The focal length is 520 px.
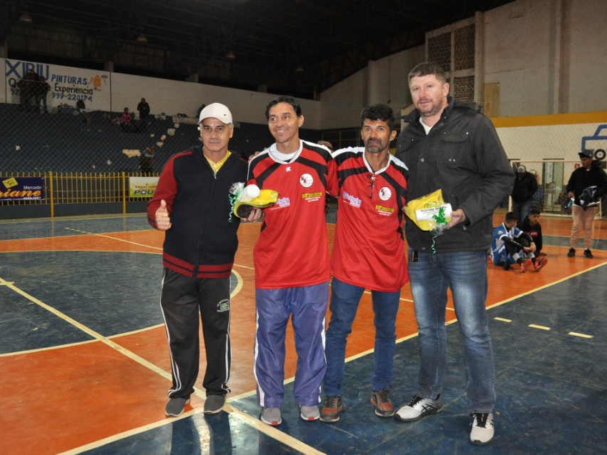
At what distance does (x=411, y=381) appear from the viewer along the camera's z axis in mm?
4126

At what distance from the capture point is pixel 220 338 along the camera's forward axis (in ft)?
11.9

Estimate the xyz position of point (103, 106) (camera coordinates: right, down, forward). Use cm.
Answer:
(-959, -582, 2500)

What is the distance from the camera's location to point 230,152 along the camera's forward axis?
3.66 meters

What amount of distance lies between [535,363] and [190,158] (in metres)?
3.33

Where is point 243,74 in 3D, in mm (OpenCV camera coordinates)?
(-3863, -9827, 33667)

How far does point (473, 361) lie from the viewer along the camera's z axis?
10.6 feet

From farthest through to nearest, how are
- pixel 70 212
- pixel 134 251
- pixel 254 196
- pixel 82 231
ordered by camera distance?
pixel 70 212 → pixel 82 231 → pixel 134 251 → pixel 254 196

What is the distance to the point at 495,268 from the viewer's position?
30.1 feet

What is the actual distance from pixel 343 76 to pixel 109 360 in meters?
32.3

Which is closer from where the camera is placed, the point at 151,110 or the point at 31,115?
the point at 31,115

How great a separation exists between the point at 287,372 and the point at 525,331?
105 inches

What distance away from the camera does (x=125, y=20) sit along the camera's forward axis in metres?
24.8

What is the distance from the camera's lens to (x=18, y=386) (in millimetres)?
3907

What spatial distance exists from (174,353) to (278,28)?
28.5 m

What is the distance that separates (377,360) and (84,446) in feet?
6.20

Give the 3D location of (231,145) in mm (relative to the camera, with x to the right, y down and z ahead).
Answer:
(-3991, -4539, 28930)

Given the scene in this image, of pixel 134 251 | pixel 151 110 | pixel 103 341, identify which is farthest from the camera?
pixel 151 110

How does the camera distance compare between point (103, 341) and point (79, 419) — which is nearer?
point (79, 419)

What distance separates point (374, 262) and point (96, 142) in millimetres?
23123

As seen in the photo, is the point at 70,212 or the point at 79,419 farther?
the point at 70,212

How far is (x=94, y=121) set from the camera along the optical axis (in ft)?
79.3

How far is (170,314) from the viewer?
351 centimetres
